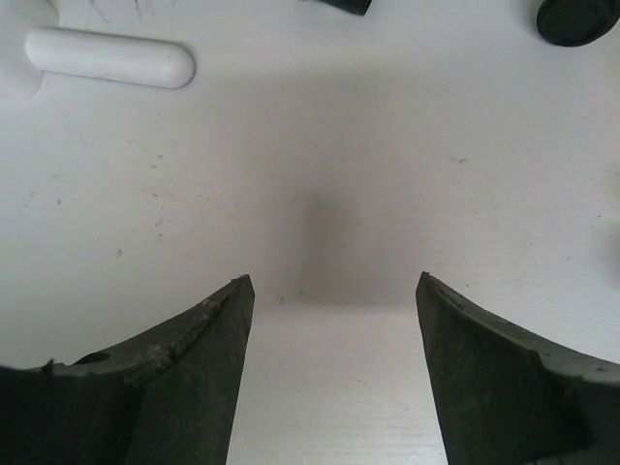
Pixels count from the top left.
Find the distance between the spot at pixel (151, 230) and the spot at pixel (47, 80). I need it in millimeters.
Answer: Around 123mm
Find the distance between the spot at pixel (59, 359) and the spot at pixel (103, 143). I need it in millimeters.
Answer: Around 129mm
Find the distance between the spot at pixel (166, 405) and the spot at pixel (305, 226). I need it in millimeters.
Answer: Around 146mm
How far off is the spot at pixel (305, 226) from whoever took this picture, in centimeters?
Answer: Around 20.9cm
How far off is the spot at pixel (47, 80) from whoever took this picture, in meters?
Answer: Around 0.239m
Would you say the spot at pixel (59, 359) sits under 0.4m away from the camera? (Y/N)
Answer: Y
